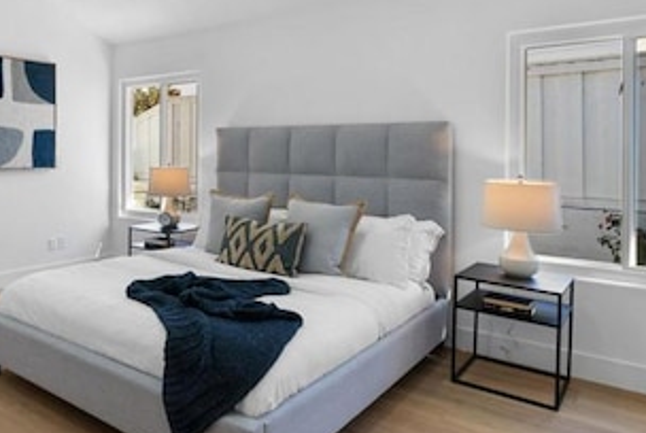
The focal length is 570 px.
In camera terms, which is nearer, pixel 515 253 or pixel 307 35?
pixel 515 253

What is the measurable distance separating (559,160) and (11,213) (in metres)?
4.62

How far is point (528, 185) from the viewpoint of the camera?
347 cm

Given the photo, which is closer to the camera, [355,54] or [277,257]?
[277,257]

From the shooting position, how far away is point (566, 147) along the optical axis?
16.1ft

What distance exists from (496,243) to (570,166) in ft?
4.42

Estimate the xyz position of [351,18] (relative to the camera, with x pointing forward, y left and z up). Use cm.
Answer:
(431, -19, 150)

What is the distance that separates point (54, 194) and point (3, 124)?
0.90 metres

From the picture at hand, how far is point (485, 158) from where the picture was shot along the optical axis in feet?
13.1

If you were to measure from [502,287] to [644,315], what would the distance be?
75cm

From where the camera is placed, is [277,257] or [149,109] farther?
[149,109]

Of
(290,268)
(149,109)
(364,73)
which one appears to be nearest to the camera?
(290,268)

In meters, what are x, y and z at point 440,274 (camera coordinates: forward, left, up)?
(4.09, -0.71, -0.35)

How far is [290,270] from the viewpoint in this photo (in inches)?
141

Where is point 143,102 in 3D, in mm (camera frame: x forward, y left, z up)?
(5715, 1896, 1201)

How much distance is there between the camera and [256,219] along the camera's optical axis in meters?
3.97

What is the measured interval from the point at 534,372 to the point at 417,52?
2.13 meters

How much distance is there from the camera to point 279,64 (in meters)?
4.68

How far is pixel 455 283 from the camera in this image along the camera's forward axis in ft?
12.4

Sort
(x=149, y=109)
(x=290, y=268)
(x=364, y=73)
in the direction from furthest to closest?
(x=149, y=109) → (x=364, y=73) → (x=290, y=268)

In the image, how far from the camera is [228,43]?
491cm

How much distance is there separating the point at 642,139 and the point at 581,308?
3.44ft

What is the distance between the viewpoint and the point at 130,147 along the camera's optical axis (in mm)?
5797
